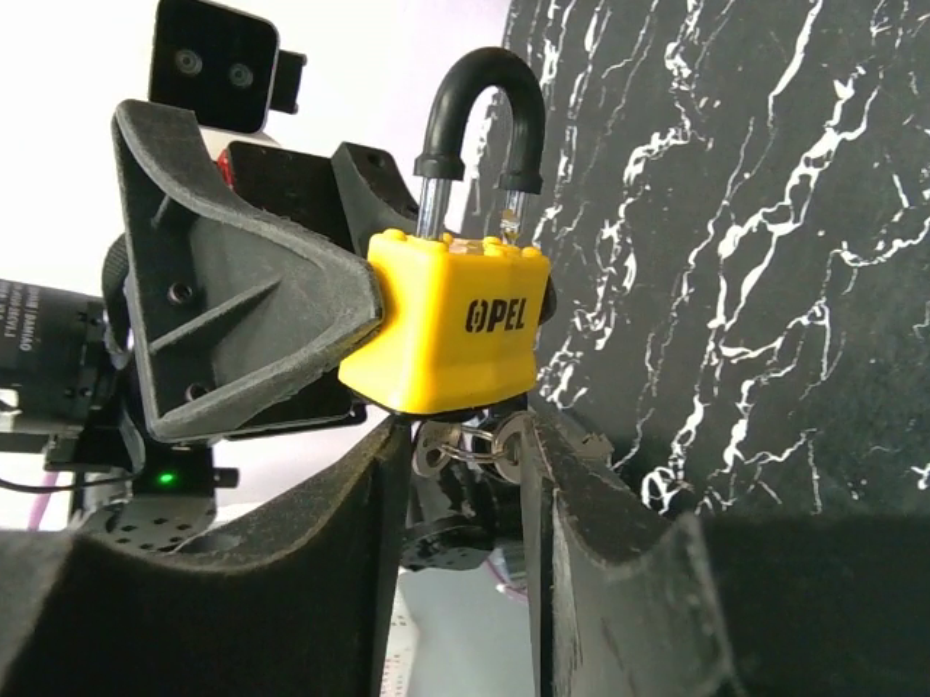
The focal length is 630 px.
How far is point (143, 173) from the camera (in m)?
0.179
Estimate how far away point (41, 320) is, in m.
0.225
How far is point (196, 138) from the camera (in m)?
0.186
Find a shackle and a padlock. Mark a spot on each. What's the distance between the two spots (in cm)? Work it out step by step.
Shackle: pixel (493, 66), depth ≈ 12.9 cm
Padlock: pixel (446, 359), depth ≈ 13.1 cm
Difference in the image plane ≈ 6.1 cm
Depth difference = 13.1 - 12.9 = 0.2 cm
Distance = √(difference in the image plane² + depth difference²) = √(6.1² + 0.2²) = 6.1 cm
